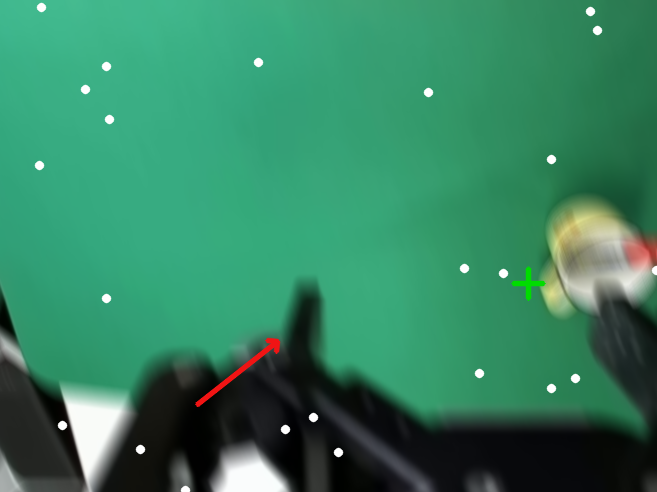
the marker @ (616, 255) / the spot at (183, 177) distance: 52 cm
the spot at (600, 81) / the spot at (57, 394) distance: 146 cm
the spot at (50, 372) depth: 87 cm
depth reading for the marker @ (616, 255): 51 cm
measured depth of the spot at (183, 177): 66 cm
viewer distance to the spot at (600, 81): 51 cm
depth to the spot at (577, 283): 55 cm
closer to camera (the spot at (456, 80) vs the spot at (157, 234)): the spot at (456, 80)
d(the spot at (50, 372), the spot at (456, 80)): 78 cm
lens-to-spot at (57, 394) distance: 140 cm
